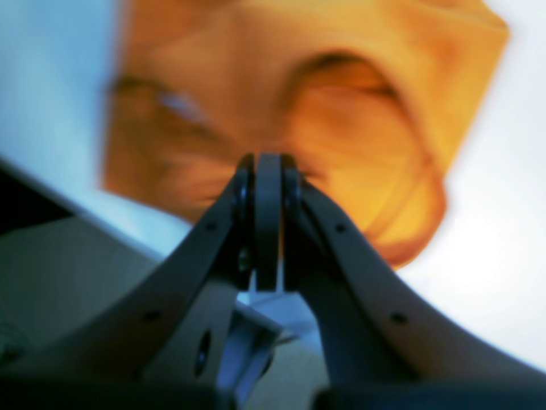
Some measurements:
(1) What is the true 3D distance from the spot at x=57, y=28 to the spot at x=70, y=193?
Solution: Estimated: 13.1 centimeters.
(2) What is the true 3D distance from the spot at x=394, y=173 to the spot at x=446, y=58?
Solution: Estimated: 6.7 centimeters.
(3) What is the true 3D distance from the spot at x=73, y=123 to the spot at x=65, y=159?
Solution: Estimated: 3.3 centimeters.
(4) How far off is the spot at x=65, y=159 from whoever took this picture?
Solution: Approximately 26.6 centimeters.
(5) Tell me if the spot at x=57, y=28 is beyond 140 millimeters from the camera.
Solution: Yes.
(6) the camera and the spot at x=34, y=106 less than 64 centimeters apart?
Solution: Yes.
